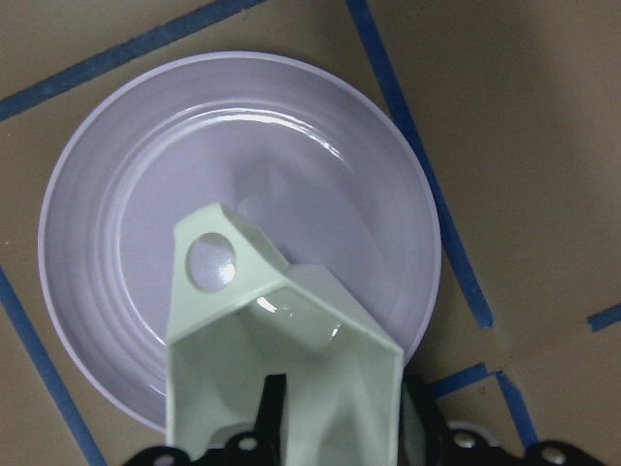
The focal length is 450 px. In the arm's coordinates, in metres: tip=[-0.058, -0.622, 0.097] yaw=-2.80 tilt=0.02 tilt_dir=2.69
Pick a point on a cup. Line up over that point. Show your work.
Cup: at (280, 360)
Spot straight below the gripper: (337, 339)
Error right in the image ≈ -0.028 m
Error up in the image ≈ -0.013 m
Image right, in the arm's axes = (cos(yaw), sin(yaw)) = (cos(-2.80), sin(-2.80)) = (-0.942, -0.335)
Image up, in the arm's axes = (-sin(yaw), cos(yaw)) = (0.335, -0.942)
Move = error right × image right + error up × image up = -0.028 × (-0.942, -0.335) + (-0.013) × (0.335, -0.942) = (0.022, 0.022) m
New position = tip + move = (-0.058, -0.622) + (0.022, 0.022) = (-0.036, -0.600) m
Length of the move = √(0.022² + 0.022²) = 0.031 m
Already lined up (within 0.02 m)? 0.031 ≥ 0.02, so no
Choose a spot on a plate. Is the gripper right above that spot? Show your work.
Plate: at (290, 145)
Spot straight below the gripper: (337, 339)
Error right in the image ≈ -0.022 m
Error up in the image ≈ 0.096 m
Image right, in the arm's axes = (cos(yaw), sin(yaw)) = (cos(-2.80), sin(-2.80)) = (-0.942, -0.335)
Image up, in the arm's axes = (-sin(yaw), cos(yaw)) = (0.335, -0.942)
Move = error right × image right + error up × image up = -0.022 × (-0.942, -0.335) + 0.096 × (0.335, -0.942) = (0.053, -0.083) m
New position = tip + move = (-0.058, -0.622) + (0.053, -0.083) = (-0.005, -0.705) m
Length of the move = √(0.053² + (-0.083)²) = 0.098 m
Lined up (within 0.02 m)? 0.098 ≥ 0.02, so no
